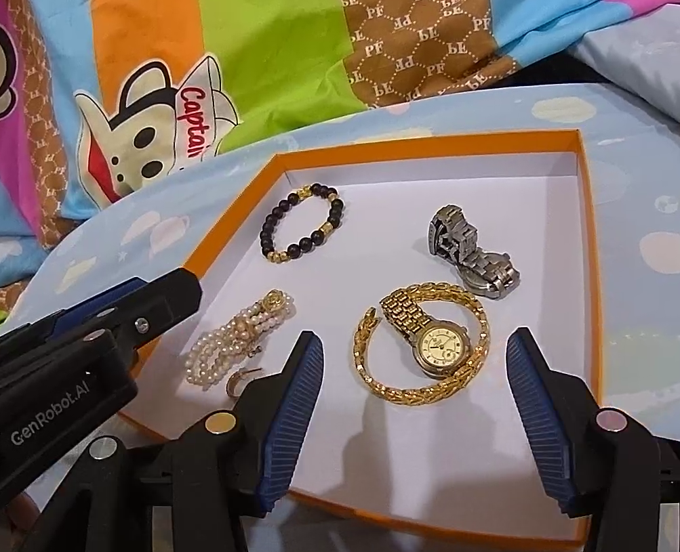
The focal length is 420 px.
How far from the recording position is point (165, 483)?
0.07m

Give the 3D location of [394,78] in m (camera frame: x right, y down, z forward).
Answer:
(0.045, -0.179, 0.349)

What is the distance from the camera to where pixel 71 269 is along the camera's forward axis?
36.3cm

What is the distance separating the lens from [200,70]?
0.38m

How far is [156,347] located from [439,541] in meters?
0.18

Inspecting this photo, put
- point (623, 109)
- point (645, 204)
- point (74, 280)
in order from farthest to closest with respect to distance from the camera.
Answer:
point (74, 280) → point (623, 109) → point (645, 204)

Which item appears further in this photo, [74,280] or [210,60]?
[210,60]

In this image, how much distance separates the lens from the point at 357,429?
16.0 centimetres

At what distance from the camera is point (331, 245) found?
246 millimetres

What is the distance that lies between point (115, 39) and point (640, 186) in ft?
1.67

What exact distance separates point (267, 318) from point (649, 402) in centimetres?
17.6

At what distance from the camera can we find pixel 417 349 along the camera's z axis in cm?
16.2

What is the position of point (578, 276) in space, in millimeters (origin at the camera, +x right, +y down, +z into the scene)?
(106, 2, 166)

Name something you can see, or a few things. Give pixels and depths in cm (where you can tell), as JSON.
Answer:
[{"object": "gold watch", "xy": [443, 344], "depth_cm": 16.0}, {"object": "box", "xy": [432, 145], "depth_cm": 24.1}, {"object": "chain bracelet", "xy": [412, 391]}]

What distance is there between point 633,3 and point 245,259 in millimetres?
427

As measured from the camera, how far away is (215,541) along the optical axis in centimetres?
5.5

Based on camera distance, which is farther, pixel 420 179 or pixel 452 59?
pixel 452 59

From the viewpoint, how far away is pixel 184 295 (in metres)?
0.16
